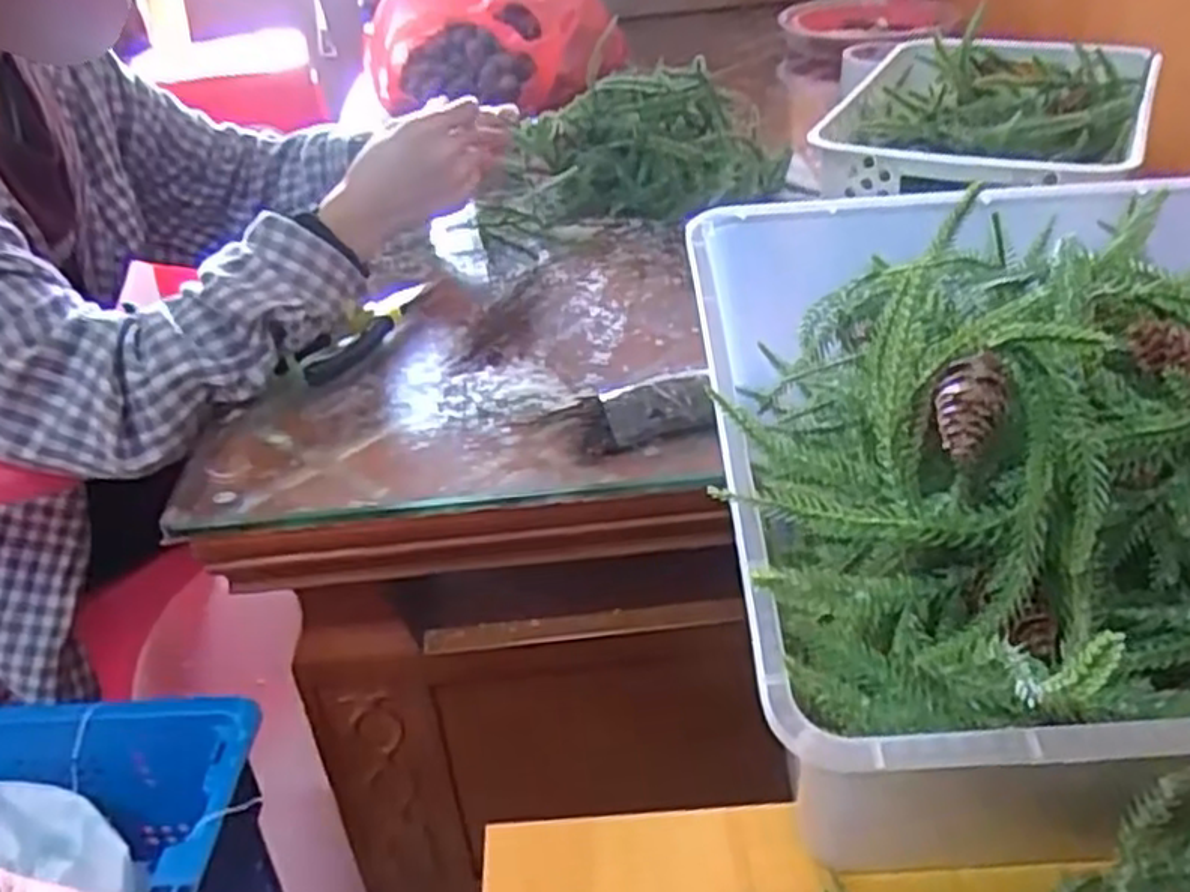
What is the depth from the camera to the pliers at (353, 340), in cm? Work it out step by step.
Edge pixels: (301, 376), (433, 283)
Physical span across the view ≈ 11.7 cm
Span in the image = √((433 - 301)² + (376 - 283)²) = 161 px
Focal length ≈ 980 px
Depth = focal length × physical span / span in the image = 980 × 11.7 / 161 = 71.2 cm
